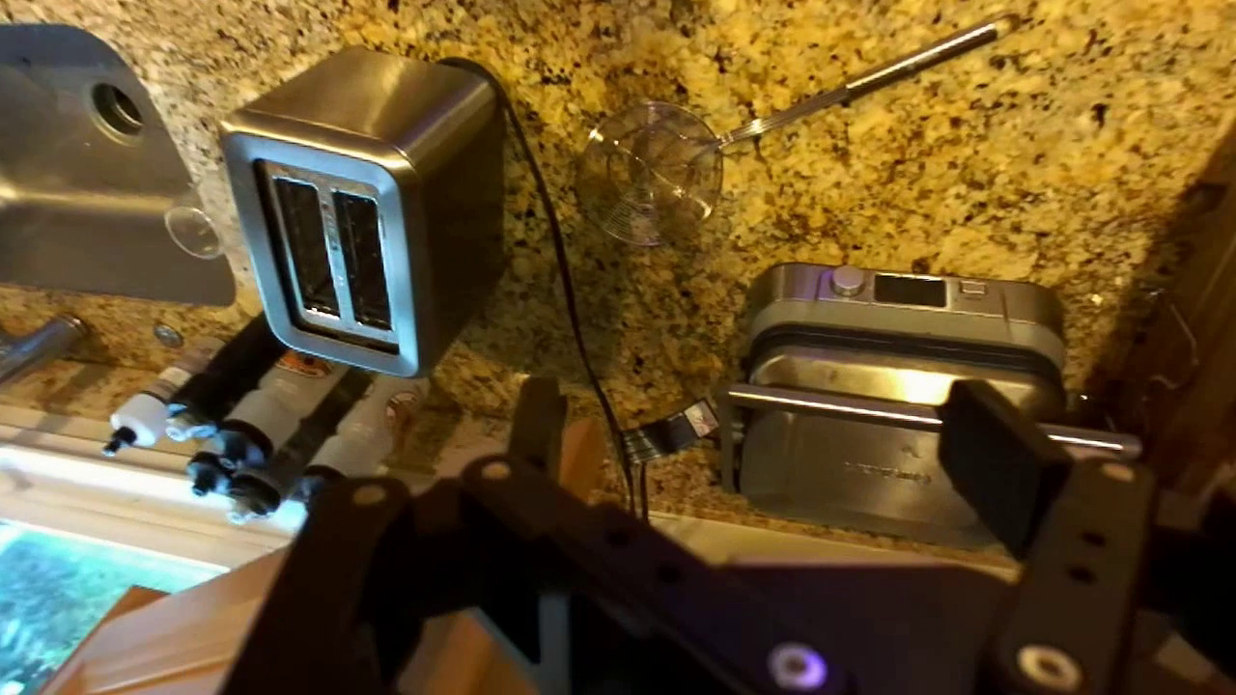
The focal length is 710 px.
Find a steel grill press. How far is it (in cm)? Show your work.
Pixel: (869, 463)
Edge pixels: (876, 533), (902, 273)
Size in the image = √((902 - 876)² + (533 - 273)²) = 261 px
True size ≈ 27.5 cm
Distance from the camera = focal length · true size / size in the image = 710 · 27.5 / 261 = 74.8 cm
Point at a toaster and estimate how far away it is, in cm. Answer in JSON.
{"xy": [328, 222], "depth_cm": 63.2}
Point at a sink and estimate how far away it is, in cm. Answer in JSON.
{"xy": [88, 222], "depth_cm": 115.3}
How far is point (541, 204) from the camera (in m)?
0.80
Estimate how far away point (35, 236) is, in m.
1.17
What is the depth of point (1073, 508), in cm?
10.0
